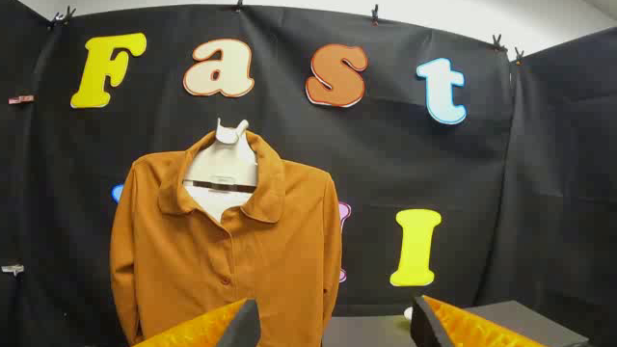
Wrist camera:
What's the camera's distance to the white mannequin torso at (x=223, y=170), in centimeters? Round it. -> Its depth is about 56cm.
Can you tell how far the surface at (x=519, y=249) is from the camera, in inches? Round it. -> Looks like 37in.
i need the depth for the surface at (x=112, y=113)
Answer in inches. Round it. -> 36in.
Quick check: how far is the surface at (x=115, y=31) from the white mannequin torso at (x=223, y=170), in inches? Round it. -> approx 36in
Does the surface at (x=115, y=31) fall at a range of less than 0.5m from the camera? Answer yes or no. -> No.
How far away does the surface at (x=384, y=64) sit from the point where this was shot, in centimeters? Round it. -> 100cm or so.
